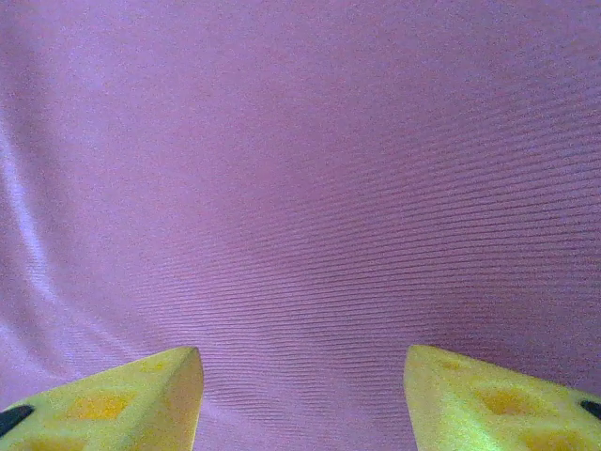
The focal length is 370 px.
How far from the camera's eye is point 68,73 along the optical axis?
0.426 feet

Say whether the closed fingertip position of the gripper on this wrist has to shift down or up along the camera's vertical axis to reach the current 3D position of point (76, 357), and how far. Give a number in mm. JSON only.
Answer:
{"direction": "down", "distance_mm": 36}

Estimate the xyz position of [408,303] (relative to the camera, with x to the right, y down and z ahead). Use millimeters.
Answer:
(30, 21, 99)

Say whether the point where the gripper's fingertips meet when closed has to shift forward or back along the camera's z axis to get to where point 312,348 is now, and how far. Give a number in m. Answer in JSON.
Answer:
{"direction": "forward", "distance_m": 0.027}

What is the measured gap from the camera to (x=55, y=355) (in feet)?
0.68

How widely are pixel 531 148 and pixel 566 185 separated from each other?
1.0 centimetres

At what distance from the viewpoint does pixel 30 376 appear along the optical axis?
0.775 feet

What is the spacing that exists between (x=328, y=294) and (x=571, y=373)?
6.2cm

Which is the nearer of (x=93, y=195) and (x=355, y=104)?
(x=355, y=104)

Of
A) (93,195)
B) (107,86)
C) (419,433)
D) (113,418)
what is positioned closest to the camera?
(113,418)

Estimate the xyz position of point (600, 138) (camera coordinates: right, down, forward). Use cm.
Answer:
(5.8, -1.7, 7.0)

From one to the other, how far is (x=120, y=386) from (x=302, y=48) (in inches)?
3.34

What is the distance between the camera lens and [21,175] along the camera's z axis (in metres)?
0.16

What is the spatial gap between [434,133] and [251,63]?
0.05 meters

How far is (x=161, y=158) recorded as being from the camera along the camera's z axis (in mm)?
122

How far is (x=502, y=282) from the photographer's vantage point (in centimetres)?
8.6

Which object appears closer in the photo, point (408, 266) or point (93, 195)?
point (408, 266)

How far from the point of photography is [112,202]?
14.1cm

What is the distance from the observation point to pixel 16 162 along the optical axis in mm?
163

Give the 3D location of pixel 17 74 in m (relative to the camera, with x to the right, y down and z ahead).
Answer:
(-0.109, -0.060, 0.143)

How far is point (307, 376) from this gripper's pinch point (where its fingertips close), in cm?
3.5

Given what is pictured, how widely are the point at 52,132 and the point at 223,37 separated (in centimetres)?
9.1

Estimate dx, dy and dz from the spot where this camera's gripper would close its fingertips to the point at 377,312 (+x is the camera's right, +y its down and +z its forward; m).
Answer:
(0.021, -0.011, 0.011)

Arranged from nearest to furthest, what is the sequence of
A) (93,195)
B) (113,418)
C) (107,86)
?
(113,418)
(107,86)
(93,195)

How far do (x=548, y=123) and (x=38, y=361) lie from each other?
275mm

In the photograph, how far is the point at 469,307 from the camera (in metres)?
0.09
